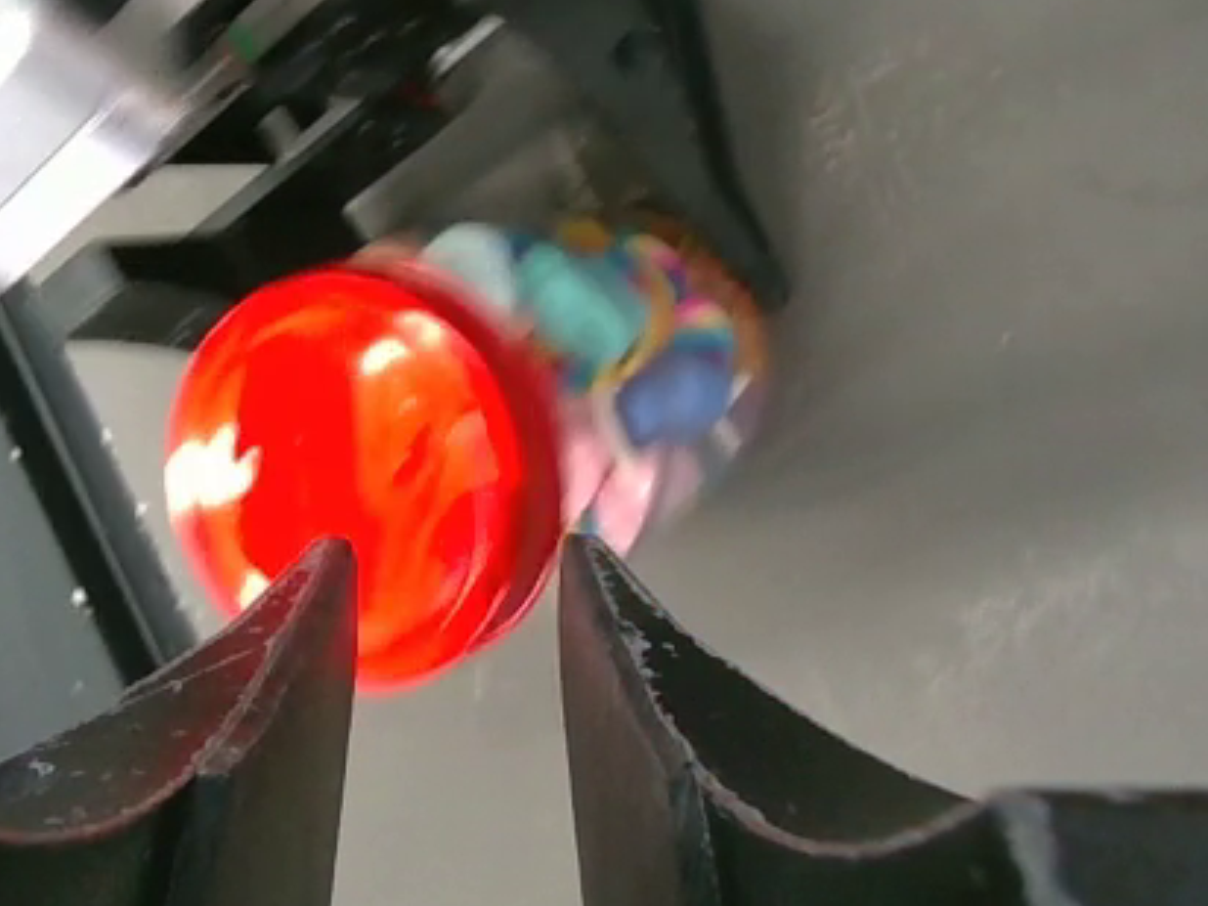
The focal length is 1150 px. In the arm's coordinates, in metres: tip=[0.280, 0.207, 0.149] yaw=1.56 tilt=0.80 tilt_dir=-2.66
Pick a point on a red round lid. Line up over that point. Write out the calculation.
Red round lid: pixel (353, 406)
Going straight down, the gripper lands at: (484, 547)
Offset right in the image ≈ -0.022 m
Offset up in the image ≈ 0.018 m
Image right, in the arm's axes = (cos(yaw), sin(yaw)) = (cos(1.56), sin(1.56)) = (0.011, 1.000)
Image up, in the arm's axes = (-sin(yaw), cos(yaw)) = (-1.000, 0.011)
Move = offset right * image right + offset up * image up = -0.022 * (0.011, 1.000) + 0.018 * (-1.000, 0.011) = (-0.018, -0.022) m
Goal = tip + move = (0.280, 0.207) + (-0.018, -0.022) = (0.262, 0.185) m
Distance to move = sqrt((-0.018)^2 + (-0.022)^2) = 0.028 m
Lined up already (within 0.02 m)? 0.028 >= 0.02, so no
